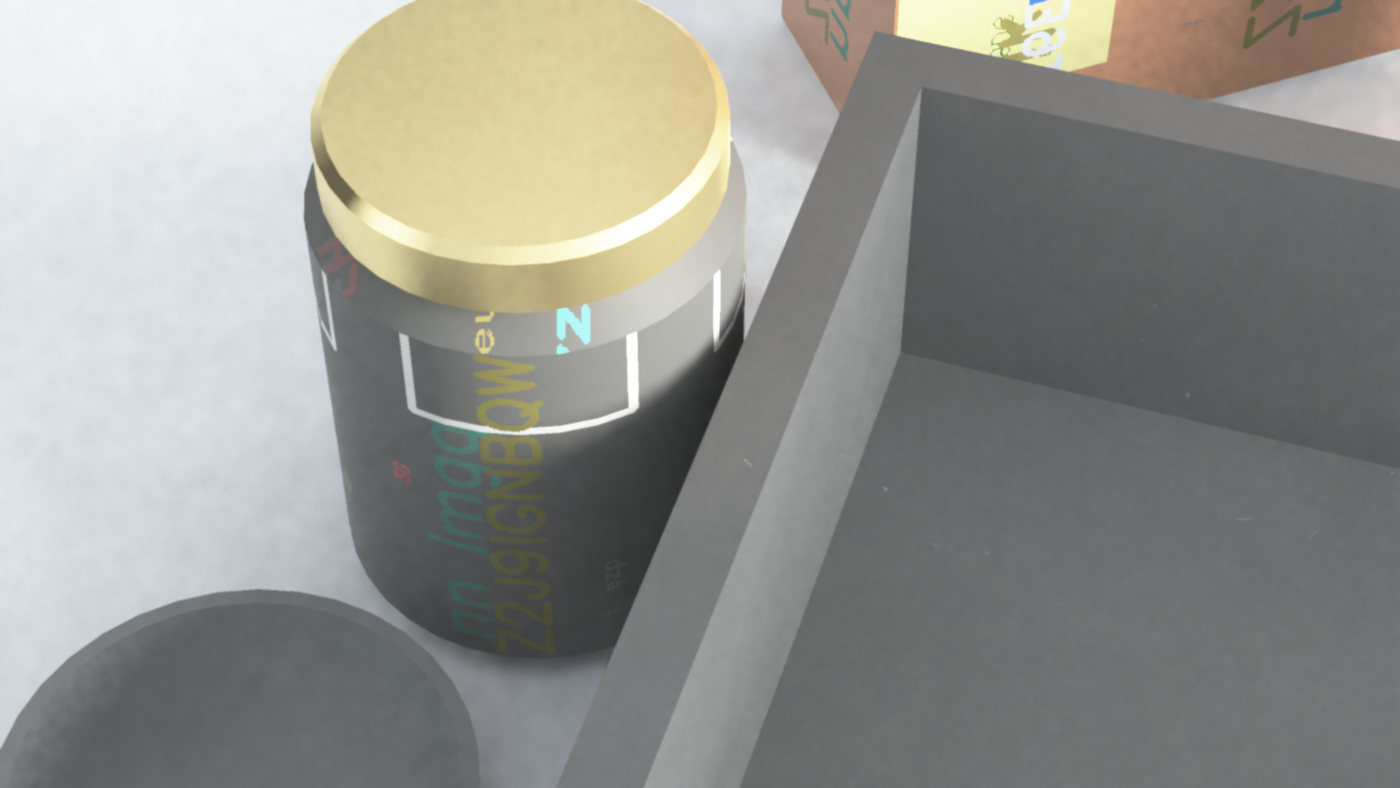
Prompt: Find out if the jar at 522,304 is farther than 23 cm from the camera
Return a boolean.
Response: True

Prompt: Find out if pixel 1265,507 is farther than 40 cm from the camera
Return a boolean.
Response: True

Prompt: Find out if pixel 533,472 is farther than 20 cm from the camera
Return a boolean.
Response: True

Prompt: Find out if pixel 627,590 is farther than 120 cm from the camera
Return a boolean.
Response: False

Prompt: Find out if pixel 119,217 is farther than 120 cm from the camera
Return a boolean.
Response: False

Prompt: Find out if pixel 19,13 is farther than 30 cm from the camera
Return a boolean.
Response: True

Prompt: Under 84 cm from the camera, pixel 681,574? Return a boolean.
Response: True

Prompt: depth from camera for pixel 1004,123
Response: About 50.8 cm

